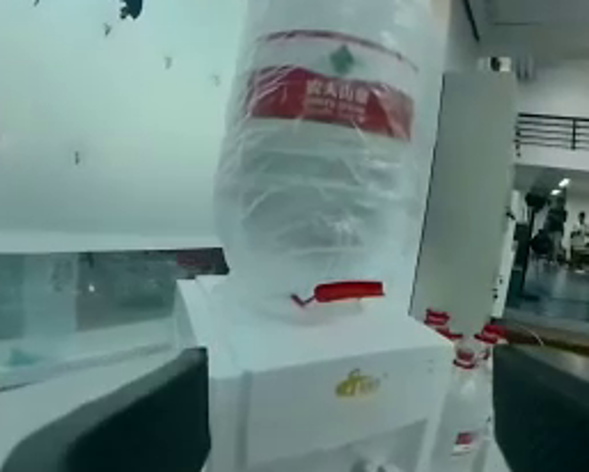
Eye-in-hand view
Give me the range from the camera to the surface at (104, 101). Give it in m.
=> 0.760 meters
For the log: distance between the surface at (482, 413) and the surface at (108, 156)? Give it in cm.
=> 142.0 centimeters
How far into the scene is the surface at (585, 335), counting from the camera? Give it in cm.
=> 211.1 centimeters
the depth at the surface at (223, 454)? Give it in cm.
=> 29.7 centimeters
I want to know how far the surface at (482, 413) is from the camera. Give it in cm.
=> 109.0 centimeters
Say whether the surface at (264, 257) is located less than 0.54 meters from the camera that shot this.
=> Yes
